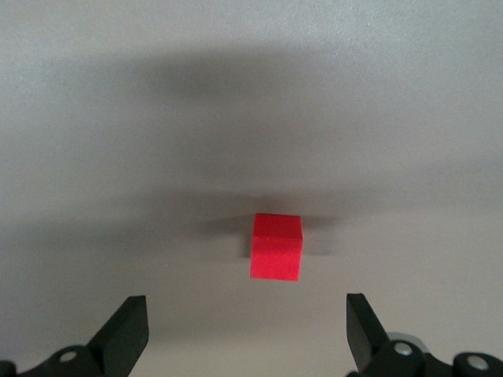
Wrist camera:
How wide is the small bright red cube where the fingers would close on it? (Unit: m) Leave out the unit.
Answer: 0.034
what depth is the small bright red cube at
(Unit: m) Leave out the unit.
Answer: 0.240
